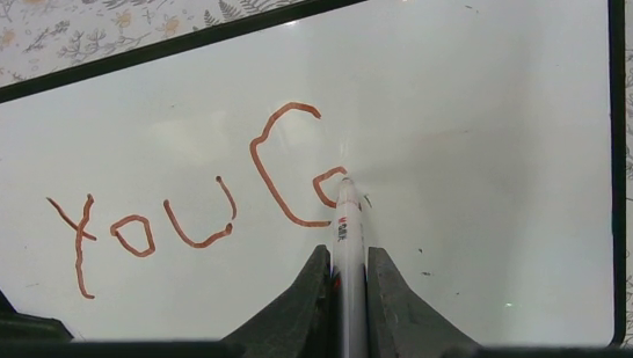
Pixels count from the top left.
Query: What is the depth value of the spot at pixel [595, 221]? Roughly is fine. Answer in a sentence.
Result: In this image, the depth of the spot at pixel [595, 221] is roughly 0.21 m.
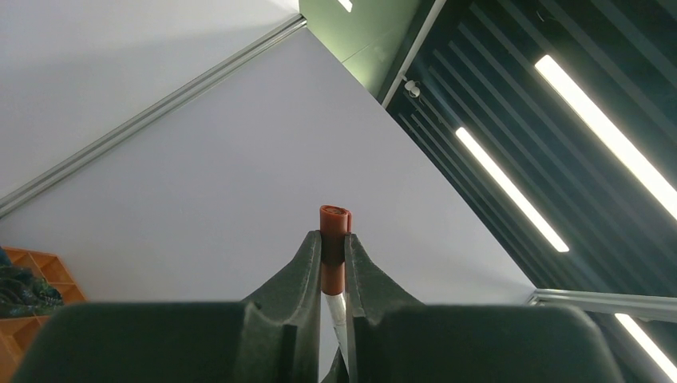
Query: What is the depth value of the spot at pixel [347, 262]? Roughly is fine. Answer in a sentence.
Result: In this image, the depth of the spot at pixel [347, 262] is roughly 0.11 m.
